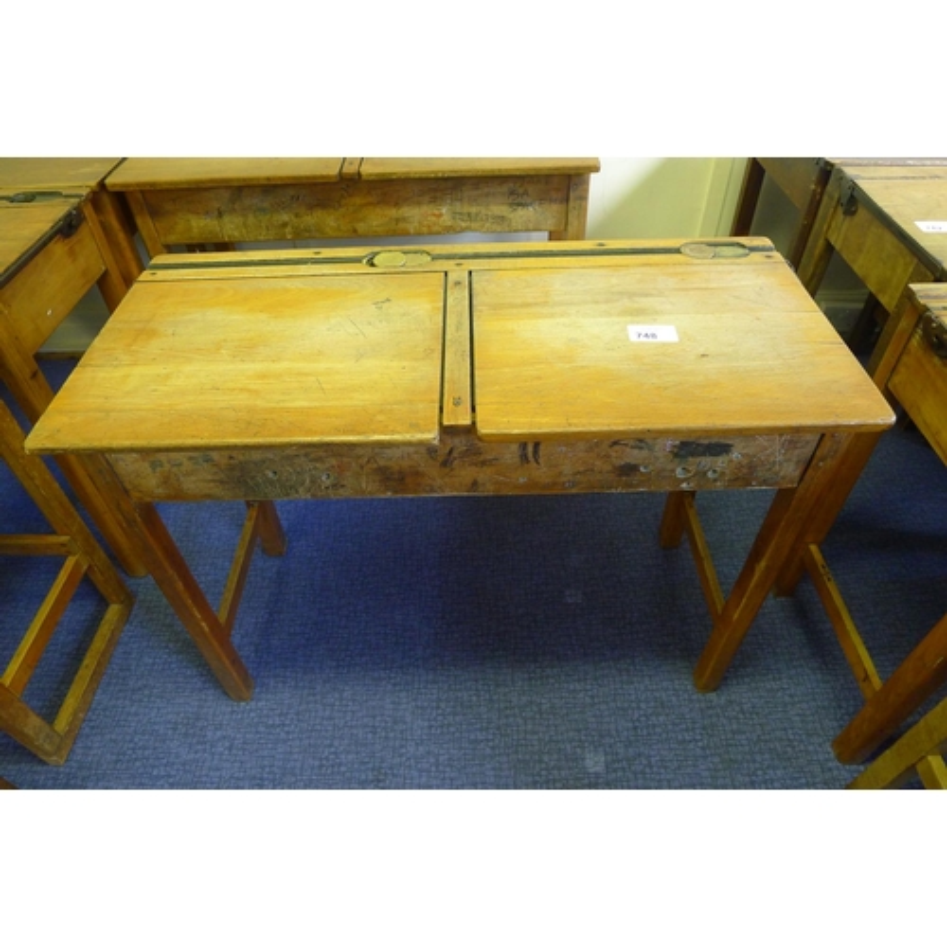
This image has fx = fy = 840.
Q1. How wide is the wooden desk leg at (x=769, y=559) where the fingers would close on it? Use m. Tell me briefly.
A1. That'd be about 0.054 metres.

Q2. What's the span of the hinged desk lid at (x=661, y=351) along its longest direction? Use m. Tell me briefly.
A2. Around 0.528 metres, longest side.

